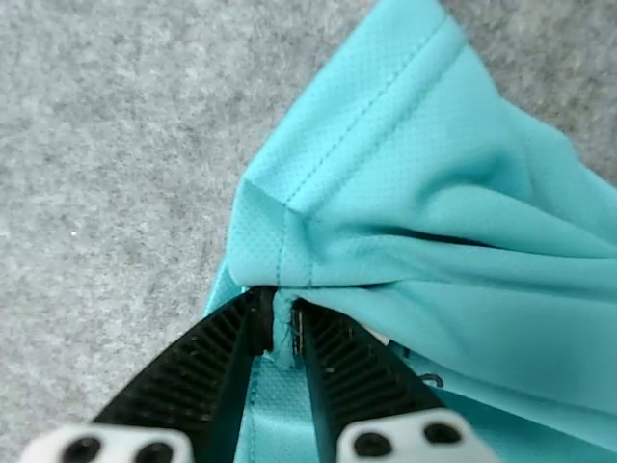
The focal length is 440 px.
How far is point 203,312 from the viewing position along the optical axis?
126 mm

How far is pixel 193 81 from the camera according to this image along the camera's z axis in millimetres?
116

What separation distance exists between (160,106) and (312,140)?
4.5cm

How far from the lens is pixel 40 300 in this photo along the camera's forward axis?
0.432ft

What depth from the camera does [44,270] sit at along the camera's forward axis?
0.130 m

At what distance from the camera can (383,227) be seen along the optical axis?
10.7 centimetres

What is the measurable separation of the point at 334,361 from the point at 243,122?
2.58 inches

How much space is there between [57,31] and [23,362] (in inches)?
3.86

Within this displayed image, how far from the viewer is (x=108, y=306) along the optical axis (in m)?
0.130

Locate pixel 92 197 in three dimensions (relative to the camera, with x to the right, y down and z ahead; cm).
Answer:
(-5.8, -0.8, 12.4)

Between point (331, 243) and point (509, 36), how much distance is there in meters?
0.067

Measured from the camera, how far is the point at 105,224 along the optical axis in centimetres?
12.5

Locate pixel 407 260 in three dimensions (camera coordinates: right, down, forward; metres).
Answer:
(0.027, 0.008, 0.107)

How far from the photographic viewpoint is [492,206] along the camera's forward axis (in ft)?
0.330

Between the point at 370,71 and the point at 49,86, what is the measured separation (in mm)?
87

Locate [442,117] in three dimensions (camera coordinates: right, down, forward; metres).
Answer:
(0.032, -0.024, 0.098)

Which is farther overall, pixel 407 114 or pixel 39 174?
pixel 39 174

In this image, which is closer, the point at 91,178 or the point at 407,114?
the point at 407,114

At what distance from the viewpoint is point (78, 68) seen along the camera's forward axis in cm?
11.9

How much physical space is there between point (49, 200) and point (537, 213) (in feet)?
0.419
